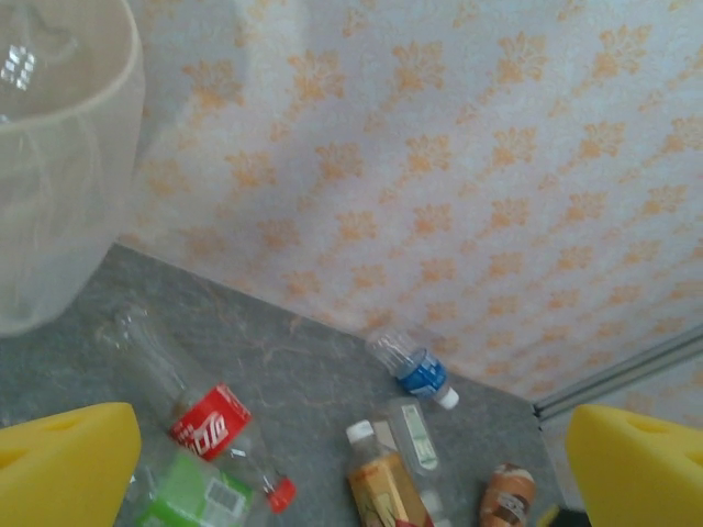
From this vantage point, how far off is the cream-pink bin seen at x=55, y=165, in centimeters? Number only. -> 16.4
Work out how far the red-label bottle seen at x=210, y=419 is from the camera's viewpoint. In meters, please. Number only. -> 0.380
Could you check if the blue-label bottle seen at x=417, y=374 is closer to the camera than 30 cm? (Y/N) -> N
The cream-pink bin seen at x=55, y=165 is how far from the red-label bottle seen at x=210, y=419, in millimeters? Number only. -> 278
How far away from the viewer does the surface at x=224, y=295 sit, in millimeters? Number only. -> 548
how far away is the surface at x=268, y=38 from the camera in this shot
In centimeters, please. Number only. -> 37.1
